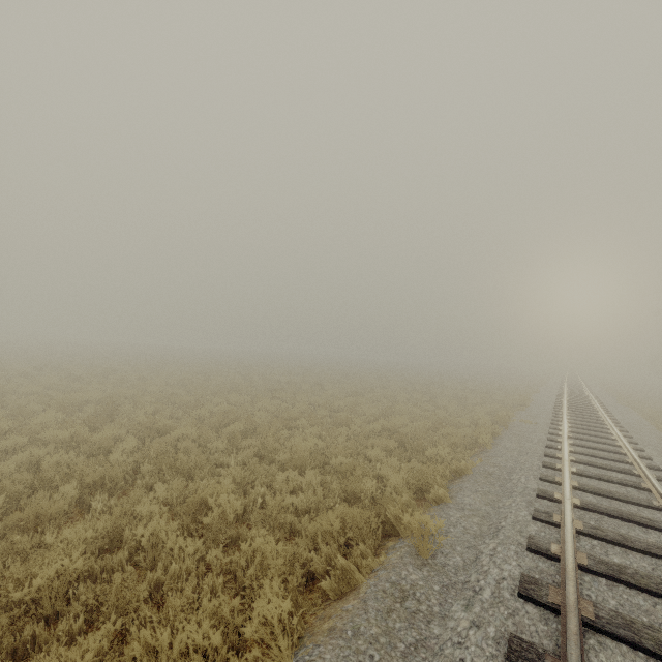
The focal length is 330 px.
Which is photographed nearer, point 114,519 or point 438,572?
point 438,572

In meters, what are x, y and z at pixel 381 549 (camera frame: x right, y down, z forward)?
(0.78, 3.39, 5.12)

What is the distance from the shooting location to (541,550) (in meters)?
4.49

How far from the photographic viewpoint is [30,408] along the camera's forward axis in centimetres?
1105

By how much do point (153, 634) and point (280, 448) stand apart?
5632 mm

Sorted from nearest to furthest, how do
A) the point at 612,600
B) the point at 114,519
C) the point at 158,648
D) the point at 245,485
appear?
the point at 158,648
the point at 612,600
the point at 114,519
the point at 245,485

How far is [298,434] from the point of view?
34.7 feet

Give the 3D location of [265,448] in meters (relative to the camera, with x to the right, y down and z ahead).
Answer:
(-1.72, 3.07, 8.66)

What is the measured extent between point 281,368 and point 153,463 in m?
23.5

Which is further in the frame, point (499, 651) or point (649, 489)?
point (649, 489)

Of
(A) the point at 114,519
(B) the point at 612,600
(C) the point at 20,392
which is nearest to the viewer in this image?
(B) the point at 612,600

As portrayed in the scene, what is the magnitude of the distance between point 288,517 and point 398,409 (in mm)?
10464

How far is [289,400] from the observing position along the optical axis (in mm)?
16000

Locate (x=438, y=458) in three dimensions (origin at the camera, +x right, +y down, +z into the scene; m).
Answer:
(2.84, 3.39, 8.79)

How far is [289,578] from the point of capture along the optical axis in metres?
3.80

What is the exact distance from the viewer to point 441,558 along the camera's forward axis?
4.50 metres

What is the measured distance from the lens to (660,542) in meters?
5.04

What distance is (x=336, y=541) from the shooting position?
4910 millimetres

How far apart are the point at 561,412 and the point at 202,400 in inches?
689

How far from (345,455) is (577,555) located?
530cm

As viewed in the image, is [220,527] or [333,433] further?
[333,433]

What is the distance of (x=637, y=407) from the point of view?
23.0 meters

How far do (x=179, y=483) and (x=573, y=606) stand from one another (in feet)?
19.5
